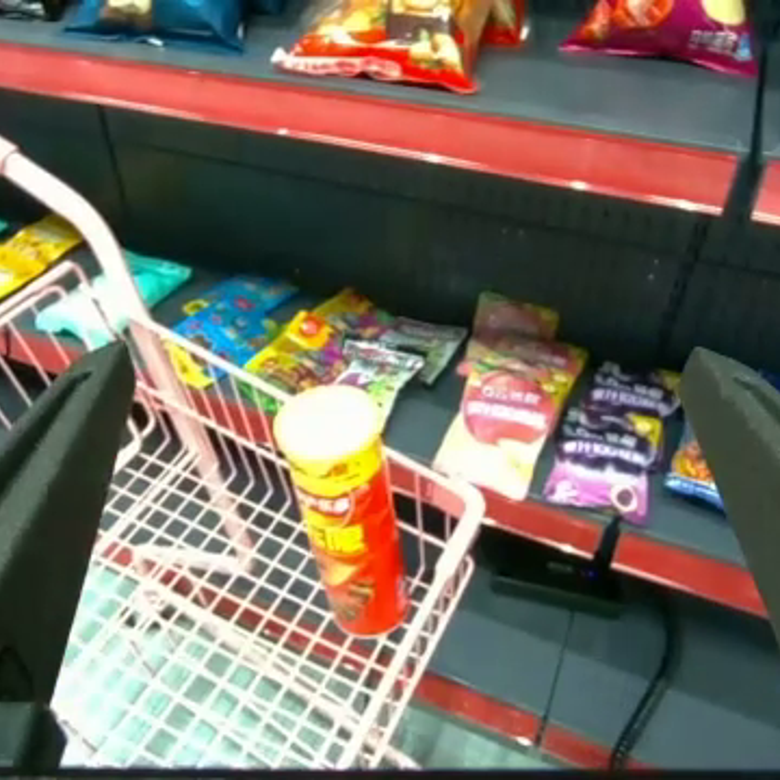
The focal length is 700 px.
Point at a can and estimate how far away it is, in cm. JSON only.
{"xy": [343, 510], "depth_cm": 46.4}
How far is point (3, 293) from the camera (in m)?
1.055
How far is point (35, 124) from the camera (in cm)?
108.7
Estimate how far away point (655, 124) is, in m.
0.508
